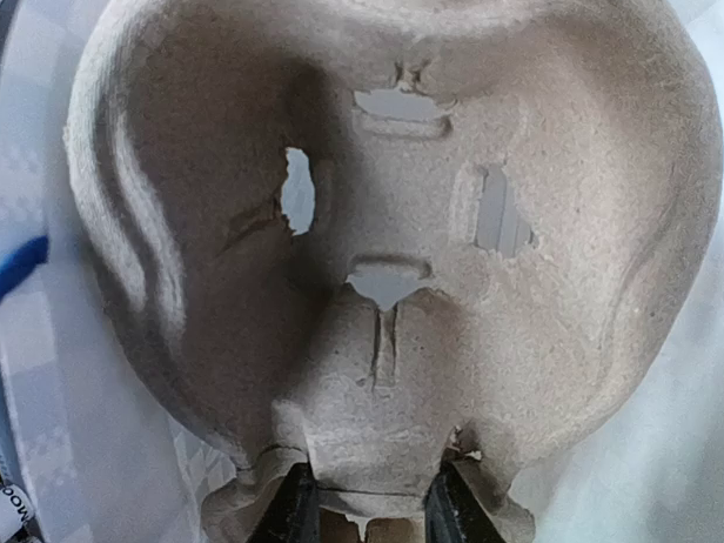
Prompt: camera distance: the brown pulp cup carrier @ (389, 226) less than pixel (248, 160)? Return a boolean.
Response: False

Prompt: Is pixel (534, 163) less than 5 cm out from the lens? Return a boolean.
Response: False

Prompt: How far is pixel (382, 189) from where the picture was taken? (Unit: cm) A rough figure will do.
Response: 9 cm, roughly.

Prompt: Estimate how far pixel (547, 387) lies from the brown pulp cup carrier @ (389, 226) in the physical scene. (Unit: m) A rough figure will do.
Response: It comes to 0.05 m.

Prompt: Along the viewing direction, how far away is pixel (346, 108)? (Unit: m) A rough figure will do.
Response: That's 0.08 m.

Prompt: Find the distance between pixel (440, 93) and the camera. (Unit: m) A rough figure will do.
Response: 0.07 m.

